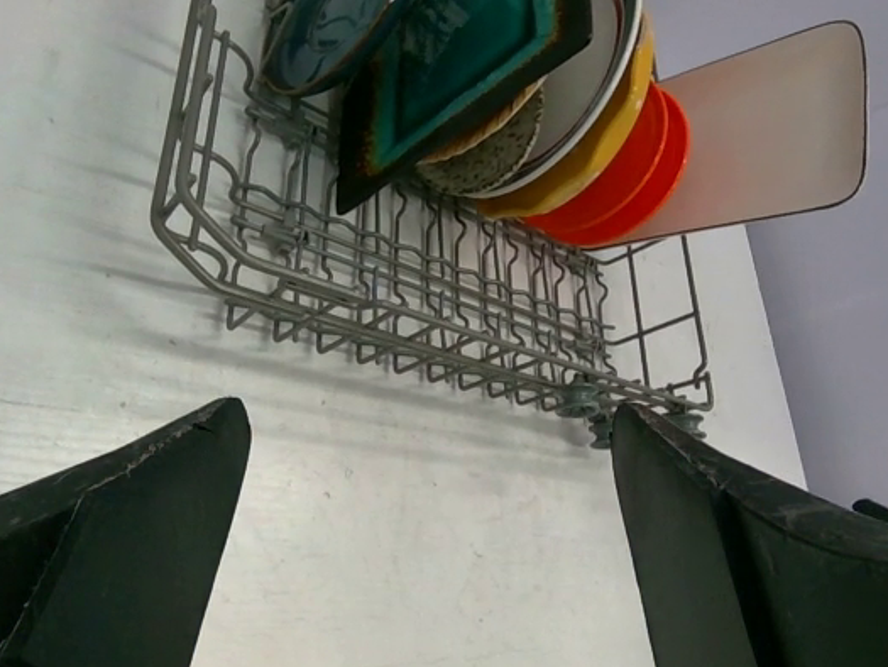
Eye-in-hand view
1. To get my fingers lined up with the yellow plate at (548, 192), which way and how far do I move sideways?
Options: 6.9 cm to the left | 6.9 cm to the right
6.9 cm to the right
2. In this image, is the square teal brown-rimmed plate at (499, 12) less than 15 cm from the tips of the fingers?
Options: Yes | No
No
3. How much distance separates the camera from the yellow plate at (548, 192)?
Options: 87.1 cm | 44.7 cm
44.7 cm
